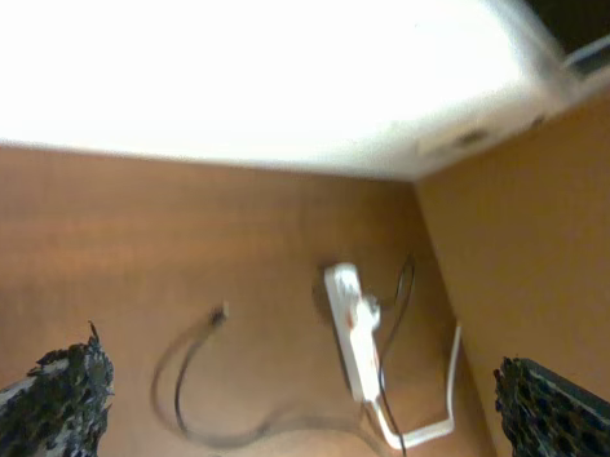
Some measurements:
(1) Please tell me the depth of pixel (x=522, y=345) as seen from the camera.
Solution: 0.852 m
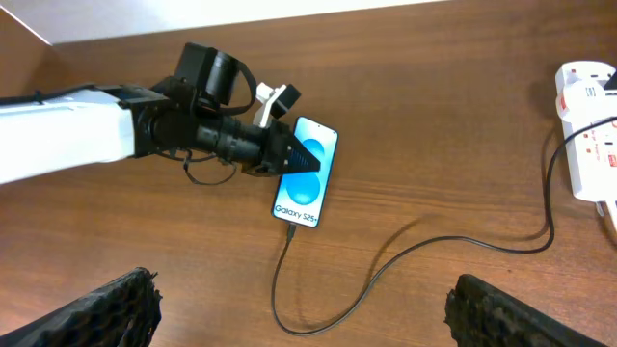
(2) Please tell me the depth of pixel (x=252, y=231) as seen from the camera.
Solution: 0.494 m
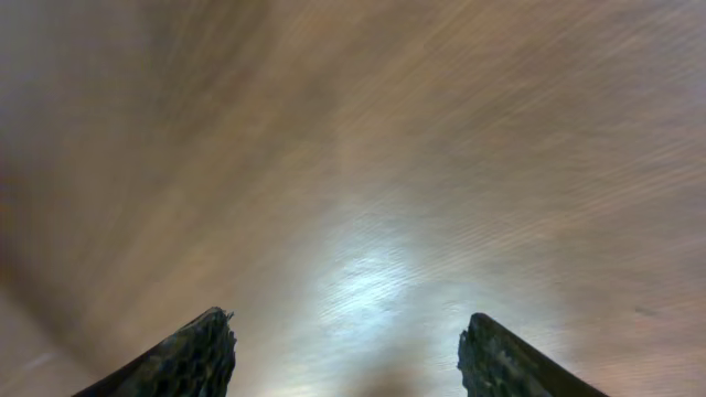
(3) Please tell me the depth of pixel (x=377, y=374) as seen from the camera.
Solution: 0.301 m
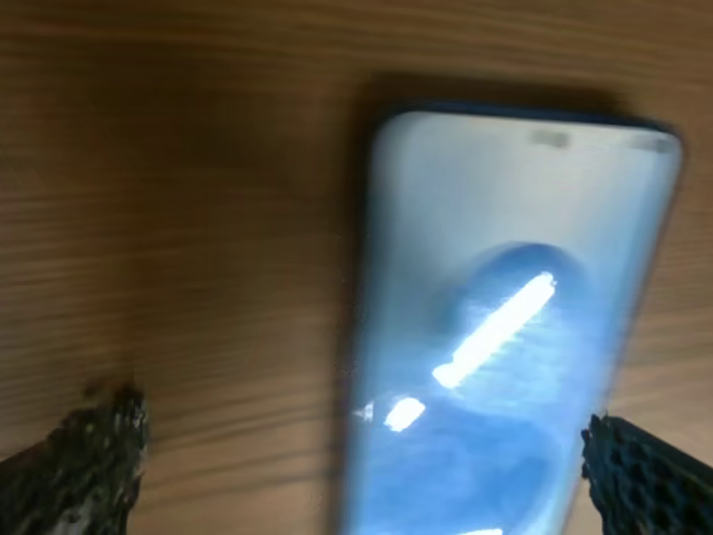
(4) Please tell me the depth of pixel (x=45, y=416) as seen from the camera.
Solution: 0.095 m
